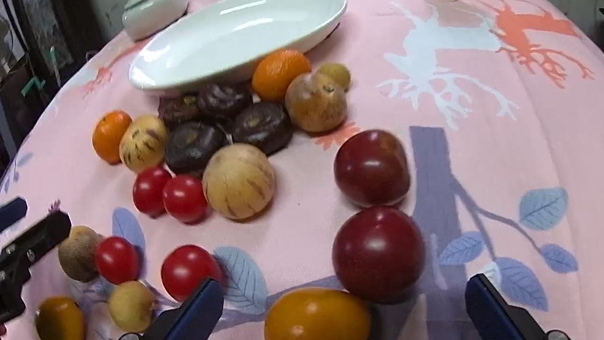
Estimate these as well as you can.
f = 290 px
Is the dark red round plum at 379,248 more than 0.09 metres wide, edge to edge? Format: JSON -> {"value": false}
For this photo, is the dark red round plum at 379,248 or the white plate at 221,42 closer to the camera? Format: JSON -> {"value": "dark red round plum"}
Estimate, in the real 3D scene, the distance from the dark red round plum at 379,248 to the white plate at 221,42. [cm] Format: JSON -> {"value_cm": 32.2}
